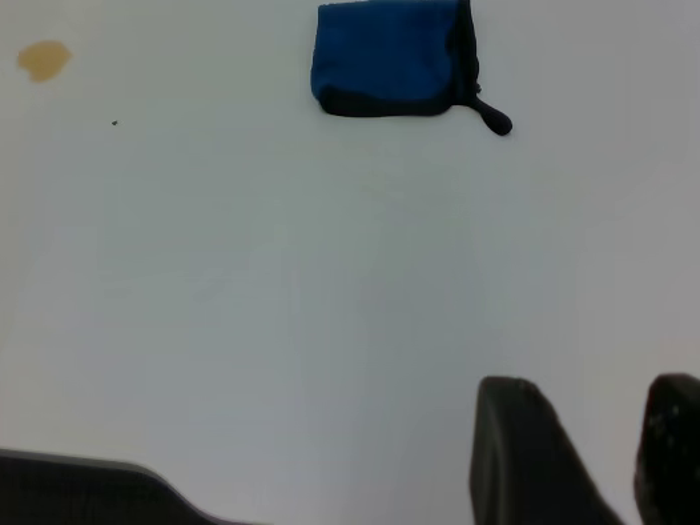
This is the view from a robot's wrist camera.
How wide do my fingers need to spread to hold the tan blot at (44,60)? (Unit: centimeters) A rough figure will do. Reply in plain English.

4 cm or so.

What's the depth of the tan blot at (44,60) in this frame? (Unit: centimeters) A rough figure will do. Reply in plain English.

Somewhere near 64 cm.

